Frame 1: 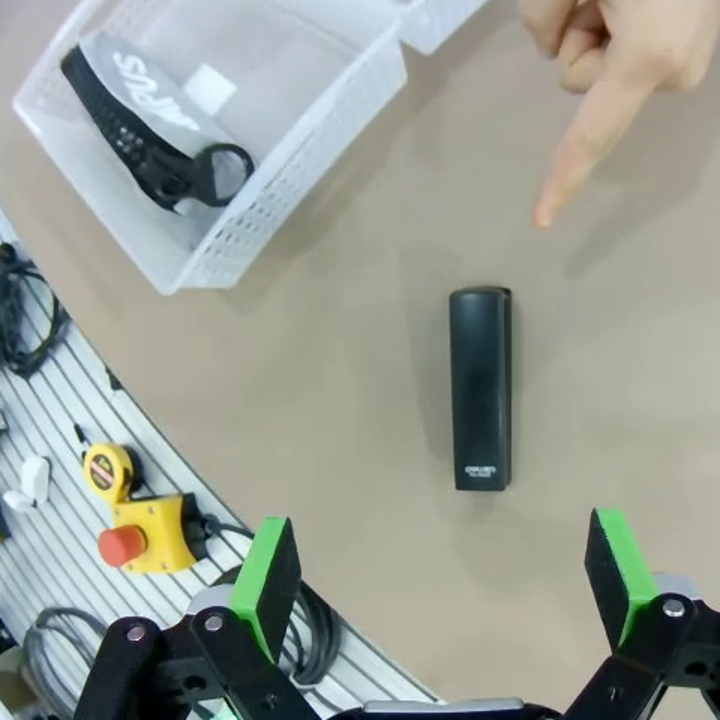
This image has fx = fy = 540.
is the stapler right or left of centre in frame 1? Right.
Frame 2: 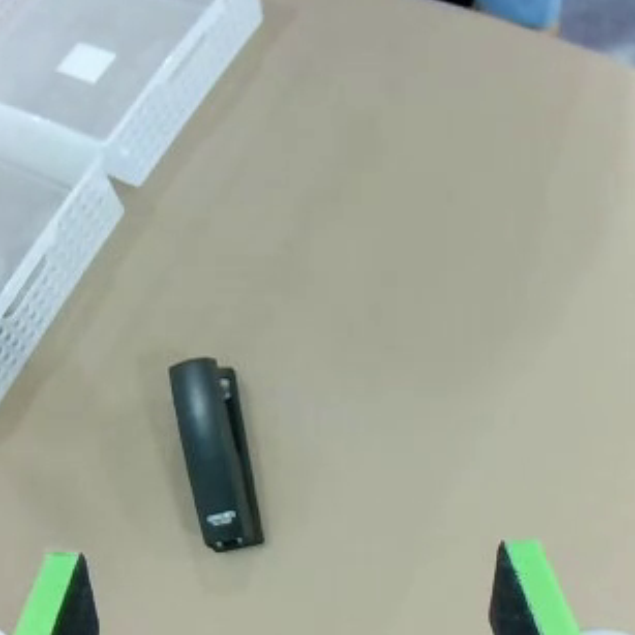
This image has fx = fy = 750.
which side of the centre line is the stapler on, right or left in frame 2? Left.
